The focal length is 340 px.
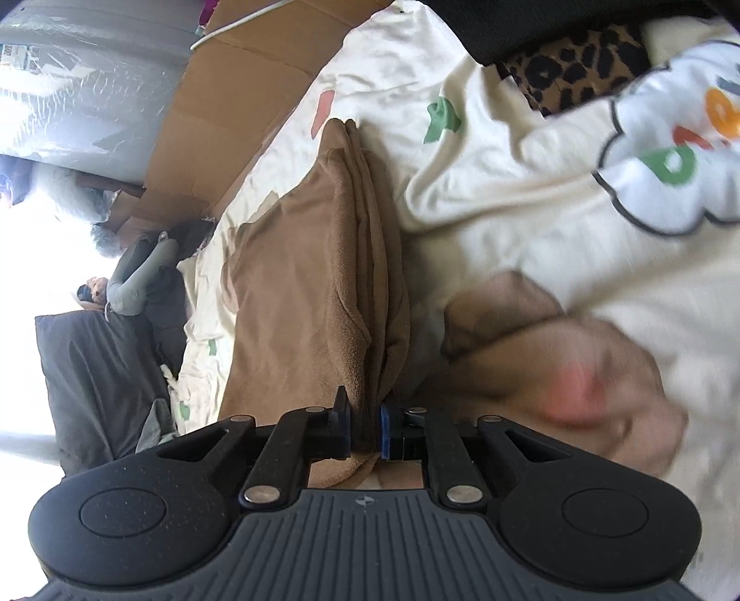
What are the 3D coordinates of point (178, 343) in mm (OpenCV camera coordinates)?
(-455, 67, 723)

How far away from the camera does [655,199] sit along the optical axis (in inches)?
4.41

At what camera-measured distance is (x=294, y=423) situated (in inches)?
3.38

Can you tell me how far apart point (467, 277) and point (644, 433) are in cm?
13.9

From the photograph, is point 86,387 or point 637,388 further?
point 86,387

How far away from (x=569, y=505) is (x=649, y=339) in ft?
0.388

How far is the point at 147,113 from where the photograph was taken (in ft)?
1.758

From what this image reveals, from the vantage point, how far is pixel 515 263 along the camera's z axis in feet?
0.584

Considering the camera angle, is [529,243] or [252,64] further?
[252,64]

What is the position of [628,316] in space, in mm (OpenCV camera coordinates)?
(123, 1, 130)

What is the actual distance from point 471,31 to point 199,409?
71.9 cm

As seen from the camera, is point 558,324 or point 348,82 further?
point 348,82

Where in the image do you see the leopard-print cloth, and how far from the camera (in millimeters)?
(577,64), 140 millimeters

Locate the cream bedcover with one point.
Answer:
(531,241)

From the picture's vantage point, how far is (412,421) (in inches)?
3.88

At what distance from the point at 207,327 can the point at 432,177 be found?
1.804ft

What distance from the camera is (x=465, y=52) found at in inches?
8.43

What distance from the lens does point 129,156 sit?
63.6cm

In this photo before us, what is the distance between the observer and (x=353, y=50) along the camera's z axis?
355 mm
